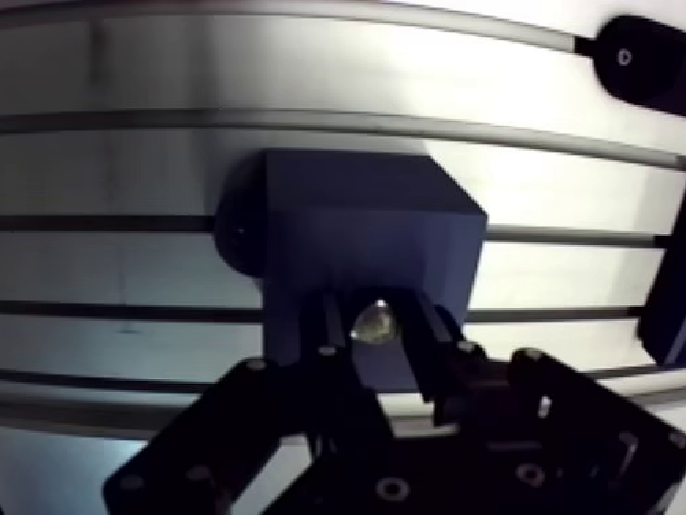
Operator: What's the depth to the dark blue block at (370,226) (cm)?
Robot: approximately 16.9 centimetres
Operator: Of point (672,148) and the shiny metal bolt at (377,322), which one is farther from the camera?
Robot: point (672,148)
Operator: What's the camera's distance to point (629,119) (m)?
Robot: approximately 0.241 metres
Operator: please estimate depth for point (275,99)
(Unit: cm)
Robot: approximately 21.5 centimetres
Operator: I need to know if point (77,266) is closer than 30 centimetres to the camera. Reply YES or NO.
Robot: YES
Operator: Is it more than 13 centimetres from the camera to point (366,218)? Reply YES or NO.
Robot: YES
